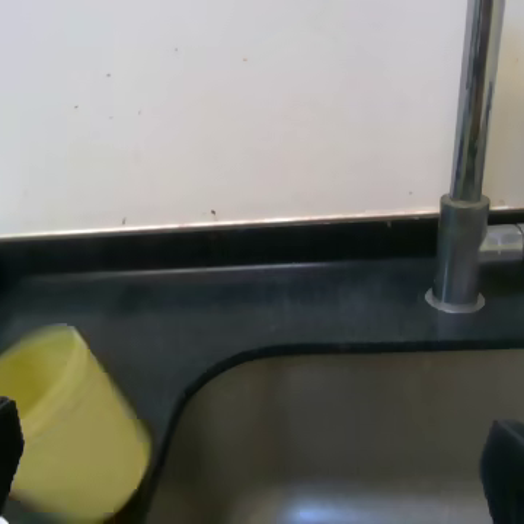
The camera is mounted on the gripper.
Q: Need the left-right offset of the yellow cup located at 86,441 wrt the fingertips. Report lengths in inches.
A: 3.0 inches to the left
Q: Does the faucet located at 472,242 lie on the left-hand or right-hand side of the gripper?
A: Right
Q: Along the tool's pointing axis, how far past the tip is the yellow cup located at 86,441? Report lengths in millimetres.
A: Around 81 millimetres
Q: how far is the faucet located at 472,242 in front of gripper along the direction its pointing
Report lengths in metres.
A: Around 0.269 metres
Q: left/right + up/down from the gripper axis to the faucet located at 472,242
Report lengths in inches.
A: 6.6 inches to the right, 3.3 inches down
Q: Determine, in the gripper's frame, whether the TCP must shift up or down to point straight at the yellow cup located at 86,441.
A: Down
